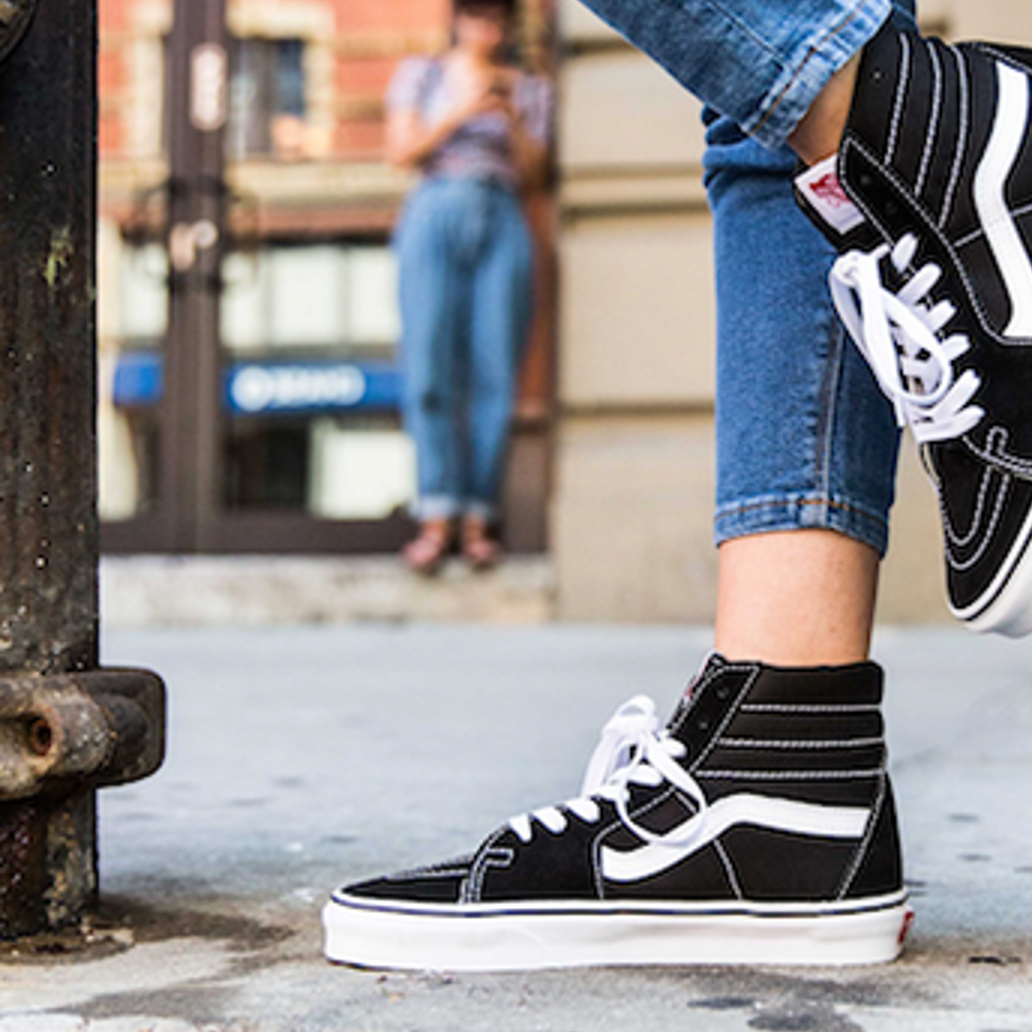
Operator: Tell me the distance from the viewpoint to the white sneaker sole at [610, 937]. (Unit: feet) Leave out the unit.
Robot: 4.5
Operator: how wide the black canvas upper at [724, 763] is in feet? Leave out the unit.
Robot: 0.4
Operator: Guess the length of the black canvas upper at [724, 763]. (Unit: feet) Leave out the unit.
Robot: 0.9
